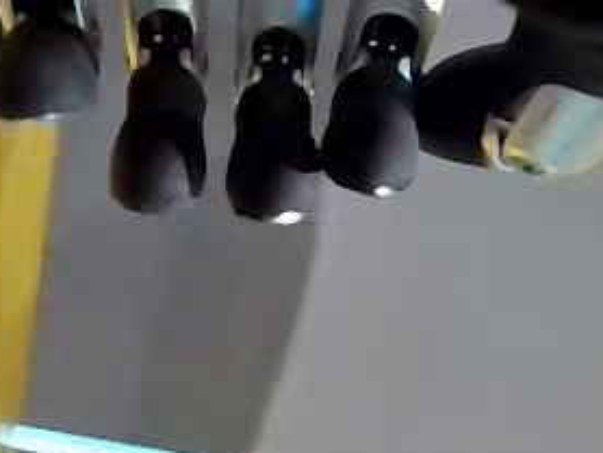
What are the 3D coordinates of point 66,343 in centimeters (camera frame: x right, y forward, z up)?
(-29.9, 83.2, -14.9)

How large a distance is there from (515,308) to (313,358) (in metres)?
0.263

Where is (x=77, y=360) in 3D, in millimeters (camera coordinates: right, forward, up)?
(-287, 840, -172)

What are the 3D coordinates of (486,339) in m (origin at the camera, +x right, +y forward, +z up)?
(0.234, 0.906, -0.145)

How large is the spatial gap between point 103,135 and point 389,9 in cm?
69.8

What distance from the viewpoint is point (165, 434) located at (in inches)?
34.75

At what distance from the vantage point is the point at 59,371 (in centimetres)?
84.1

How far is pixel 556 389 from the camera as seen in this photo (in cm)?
94.1

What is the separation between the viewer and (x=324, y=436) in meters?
0.913

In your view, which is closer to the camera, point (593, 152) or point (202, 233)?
point (593, 152)

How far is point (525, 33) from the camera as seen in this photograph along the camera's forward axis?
0.311 ft

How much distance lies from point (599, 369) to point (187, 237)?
1.863ft

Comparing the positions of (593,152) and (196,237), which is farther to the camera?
(196,237)

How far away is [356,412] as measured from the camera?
2.982 feet

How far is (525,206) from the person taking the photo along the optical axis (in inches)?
33.88

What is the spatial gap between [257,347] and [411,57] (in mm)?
769

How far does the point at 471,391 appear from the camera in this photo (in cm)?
92.4

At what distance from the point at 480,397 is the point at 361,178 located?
870mm

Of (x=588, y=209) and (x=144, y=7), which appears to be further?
(x=588, y=209)

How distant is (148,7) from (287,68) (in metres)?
0.027

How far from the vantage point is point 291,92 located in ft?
0.405
